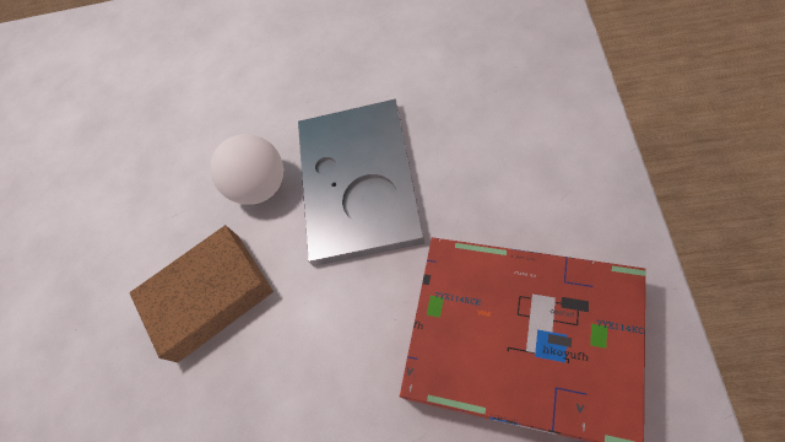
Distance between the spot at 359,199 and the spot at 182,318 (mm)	158
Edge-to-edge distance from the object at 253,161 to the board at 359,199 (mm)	15
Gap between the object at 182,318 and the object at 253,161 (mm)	20
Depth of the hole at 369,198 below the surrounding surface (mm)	5
